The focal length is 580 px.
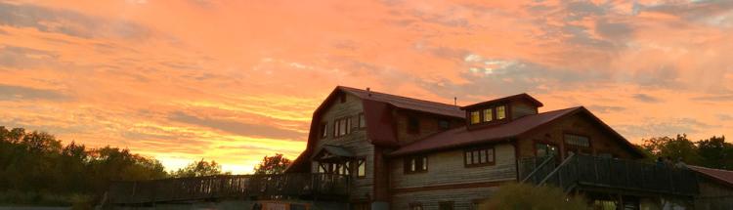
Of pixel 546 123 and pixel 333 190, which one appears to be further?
pixel 333 190

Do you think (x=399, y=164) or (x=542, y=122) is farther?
(x=399, y=164)

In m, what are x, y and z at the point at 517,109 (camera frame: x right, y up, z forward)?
(8.66, -0.28, 33.53)

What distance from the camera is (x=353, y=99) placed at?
128ft

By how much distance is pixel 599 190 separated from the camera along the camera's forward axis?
88.7 ft

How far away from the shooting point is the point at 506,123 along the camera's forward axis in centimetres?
3266

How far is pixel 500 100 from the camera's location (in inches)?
1314

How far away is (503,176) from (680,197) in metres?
10.4

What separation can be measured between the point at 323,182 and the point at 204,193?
25.0ft

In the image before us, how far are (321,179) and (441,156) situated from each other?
7.74 m

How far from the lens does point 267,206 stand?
109ft

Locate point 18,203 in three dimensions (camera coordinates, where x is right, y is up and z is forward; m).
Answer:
(-37.78, -10.70, 63.41)

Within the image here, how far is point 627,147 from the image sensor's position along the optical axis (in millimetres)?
34438

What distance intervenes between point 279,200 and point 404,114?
9.77m

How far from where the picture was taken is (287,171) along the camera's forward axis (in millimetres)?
42688

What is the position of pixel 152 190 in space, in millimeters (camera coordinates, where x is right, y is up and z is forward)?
(-14754, -5942, 40406)

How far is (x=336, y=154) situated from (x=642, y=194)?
17349 millimetres

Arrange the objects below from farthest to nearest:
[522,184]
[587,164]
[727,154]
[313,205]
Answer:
[727,154] → [313,205] → [587,164] → [522,184]

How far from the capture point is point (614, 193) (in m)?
28.8

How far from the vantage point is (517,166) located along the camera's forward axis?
92.3 feet

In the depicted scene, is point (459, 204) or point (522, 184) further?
point (459, 204)

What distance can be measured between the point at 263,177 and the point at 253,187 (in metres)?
0.84

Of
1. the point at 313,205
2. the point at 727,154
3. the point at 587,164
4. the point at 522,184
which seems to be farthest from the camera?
the point at 727,154
